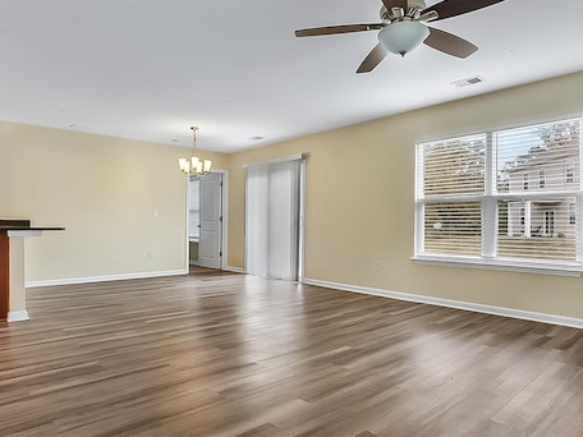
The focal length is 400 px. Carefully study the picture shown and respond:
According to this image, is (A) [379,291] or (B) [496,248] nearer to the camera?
(B) [496,248]

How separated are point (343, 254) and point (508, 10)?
13.0ft

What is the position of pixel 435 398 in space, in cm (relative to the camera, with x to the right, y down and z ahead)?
(83, 104, 230)

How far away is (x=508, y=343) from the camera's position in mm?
3370

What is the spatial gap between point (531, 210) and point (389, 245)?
1795 millimetres

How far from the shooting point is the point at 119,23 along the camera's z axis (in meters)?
3.01

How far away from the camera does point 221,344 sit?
10.8 ft

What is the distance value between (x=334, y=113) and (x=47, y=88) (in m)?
3.41

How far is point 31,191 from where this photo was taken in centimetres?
610

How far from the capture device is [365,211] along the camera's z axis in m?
5.81

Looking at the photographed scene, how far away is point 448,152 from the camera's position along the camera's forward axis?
195 inches

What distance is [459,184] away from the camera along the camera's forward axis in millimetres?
4838

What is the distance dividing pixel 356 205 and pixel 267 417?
4.21 metres

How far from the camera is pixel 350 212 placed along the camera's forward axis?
6008 mm

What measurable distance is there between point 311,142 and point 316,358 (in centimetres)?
441

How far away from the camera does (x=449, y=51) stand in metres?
2.85

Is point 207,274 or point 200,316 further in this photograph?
point 207,274

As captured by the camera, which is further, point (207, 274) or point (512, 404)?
point (207, 274)

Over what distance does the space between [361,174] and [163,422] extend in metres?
4.54

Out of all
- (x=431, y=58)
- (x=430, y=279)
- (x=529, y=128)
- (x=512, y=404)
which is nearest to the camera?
(x=512, y=404)

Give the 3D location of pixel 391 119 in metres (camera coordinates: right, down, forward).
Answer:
(1.39, -1.37, 5.52)

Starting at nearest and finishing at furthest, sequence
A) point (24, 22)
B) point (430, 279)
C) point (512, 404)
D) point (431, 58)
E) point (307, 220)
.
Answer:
point (512, 404) < point (24, 22) < point (431, 58) < point (430, 279) < point (307, 220)

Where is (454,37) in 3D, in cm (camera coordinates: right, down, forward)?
(108, -120, 265)
